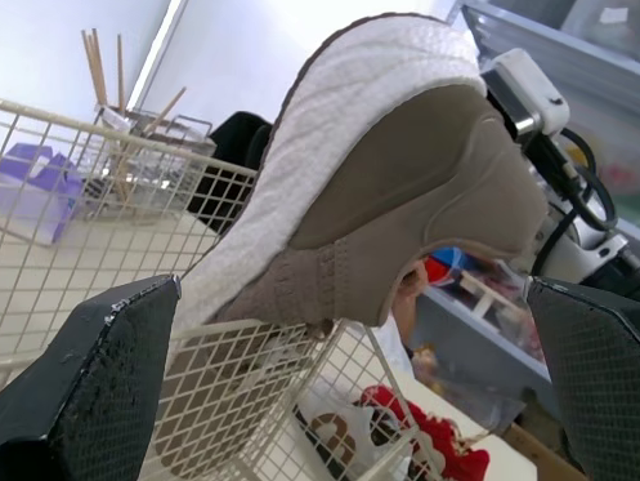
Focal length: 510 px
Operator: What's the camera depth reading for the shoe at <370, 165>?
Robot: 9.0 inches
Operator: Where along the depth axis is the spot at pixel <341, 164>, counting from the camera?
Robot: 9.1 inches
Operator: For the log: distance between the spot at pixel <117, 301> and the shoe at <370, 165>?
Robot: 6.5 inches
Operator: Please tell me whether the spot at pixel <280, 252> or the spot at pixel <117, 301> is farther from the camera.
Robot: The spot at pixel <280, 252>
